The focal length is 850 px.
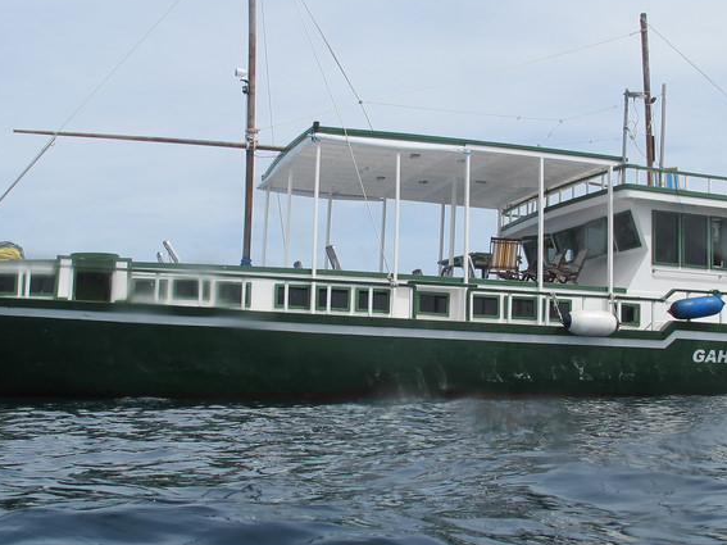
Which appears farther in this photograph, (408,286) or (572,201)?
(572,201)

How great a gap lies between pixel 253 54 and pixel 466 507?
15777 millimetres

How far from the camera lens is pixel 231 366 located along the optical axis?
1316 centimetres

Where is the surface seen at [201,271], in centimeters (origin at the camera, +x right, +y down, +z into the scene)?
(-250, -2, 1328)

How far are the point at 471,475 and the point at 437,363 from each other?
735 cm

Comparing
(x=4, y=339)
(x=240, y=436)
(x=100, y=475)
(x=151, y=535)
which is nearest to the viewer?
(x=151, y=535)

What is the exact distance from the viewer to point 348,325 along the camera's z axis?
13.5 m

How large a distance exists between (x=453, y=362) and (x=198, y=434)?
232 inches

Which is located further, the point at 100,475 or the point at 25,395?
the point at 25,395

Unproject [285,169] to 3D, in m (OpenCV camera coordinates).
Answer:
(-1.51, -1.99, 16.54)

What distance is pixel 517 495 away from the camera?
581 centimetres

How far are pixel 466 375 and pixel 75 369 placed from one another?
20.1ft

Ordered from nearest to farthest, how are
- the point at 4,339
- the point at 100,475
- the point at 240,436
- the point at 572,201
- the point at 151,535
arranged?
1. the point at 151,535
2. the point at 100,475
3. the point at 240,436
4. the point at 4,339
5. the point at 572,201

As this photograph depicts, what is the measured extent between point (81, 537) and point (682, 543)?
3.27m

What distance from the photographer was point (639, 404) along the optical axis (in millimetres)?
13631

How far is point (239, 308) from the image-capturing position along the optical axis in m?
13.2

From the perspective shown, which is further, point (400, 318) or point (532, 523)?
point (400, 318)

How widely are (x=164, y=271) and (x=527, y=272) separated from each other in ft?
25.7

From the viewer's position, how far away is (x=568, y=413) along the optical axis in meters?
11.9

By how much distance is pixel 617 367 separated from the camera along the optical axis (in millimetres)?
14833

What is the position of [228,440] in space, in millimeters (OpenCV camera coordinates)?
(-1337, 1671, 8545)

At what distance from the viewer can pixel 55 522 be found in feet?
16.3

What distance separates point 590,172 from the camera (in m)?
16.3
